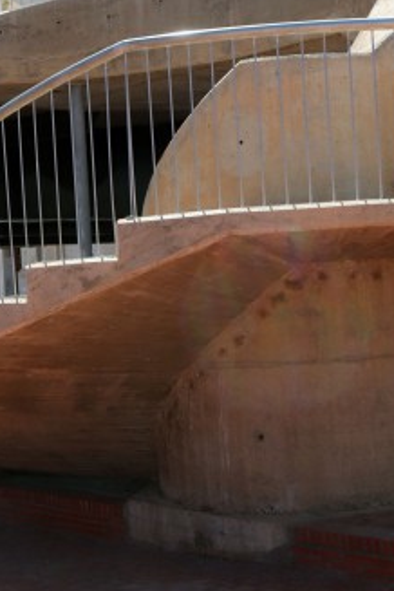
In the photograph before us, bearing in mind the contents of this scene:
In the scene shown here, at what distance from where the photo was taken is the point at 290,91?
6475 mm

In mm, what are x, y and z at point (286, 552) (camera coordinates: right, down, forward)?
(554, 1589, 7339)

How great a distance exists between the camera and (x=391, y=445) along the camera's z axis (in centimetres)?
767

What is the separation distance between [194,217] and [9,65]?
5271mm

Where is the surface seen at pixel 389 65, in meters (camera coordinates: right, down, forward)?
(1.08, -1.28, 6.61)

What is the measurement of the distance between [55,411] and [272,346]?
181 centimetres

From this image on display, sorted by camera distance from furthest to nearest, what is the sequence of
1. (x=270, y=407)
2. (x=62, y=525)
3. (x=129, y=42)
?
1. (x=62, y=525)
2. (x=270, y=407)
3. (x=129, y=42)

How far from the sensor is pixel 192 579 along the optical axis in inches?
287

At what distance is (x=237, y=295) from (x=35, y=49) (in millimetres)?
4545

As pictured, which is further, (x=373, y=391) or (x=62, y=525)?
(x=62, y=525)

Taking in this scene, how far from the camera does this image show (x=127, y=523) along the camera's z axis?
27.9 ft

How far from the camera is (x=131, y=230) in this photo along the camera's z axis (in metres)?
6.15

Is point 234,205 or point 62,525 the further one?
point 62,525

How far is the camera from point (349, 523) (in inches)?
286

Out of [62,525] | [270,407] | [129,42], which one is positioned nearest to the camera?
[129,42]

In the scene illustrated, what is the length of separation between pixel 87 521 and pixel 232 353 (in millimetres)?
2128

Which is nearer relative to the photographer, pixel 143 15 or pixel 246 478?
pixel 246 478

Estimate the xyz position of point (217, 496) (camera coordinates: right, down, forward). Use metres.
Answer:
(0.14, 1.32, 7.83)

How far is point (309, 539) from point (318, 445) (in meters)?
0.63

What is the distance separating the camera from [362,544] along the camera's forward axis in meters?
6.87

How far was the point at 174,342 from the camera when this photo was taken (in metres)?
7.51

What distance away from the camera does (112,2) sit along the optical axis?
10524 millimetres

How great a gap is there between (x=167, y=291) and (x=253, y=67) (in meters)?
1.30
